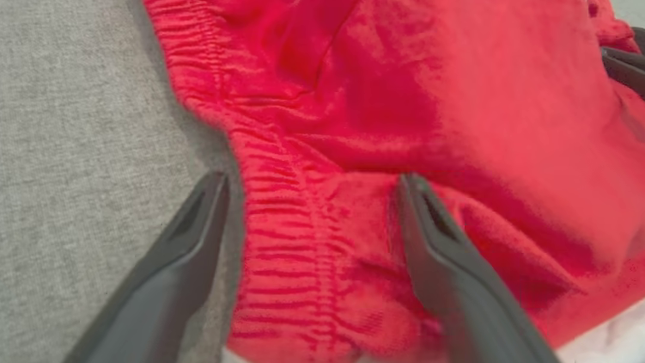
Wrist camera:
### Is the surface at (157, 244) or the surface at (484, 216) the nearer one?
The surface at (157, 244).

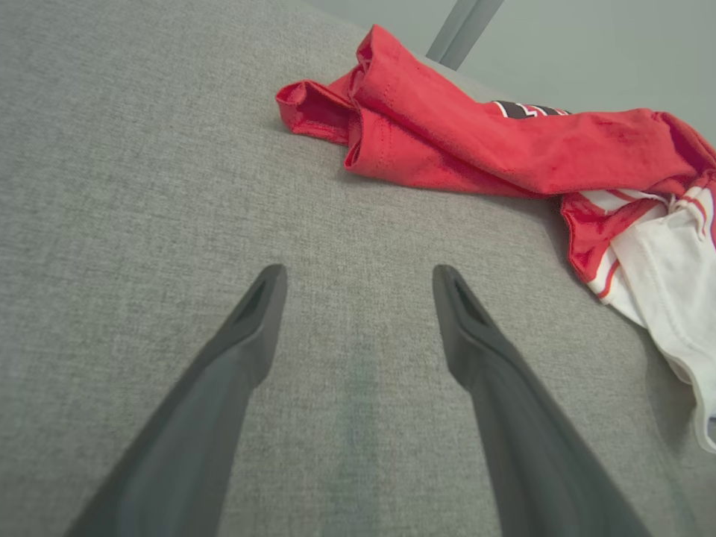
### Is the surface at (490, 413) or the surface at (114, 89) the nearer one?
The surface at (490, 413).

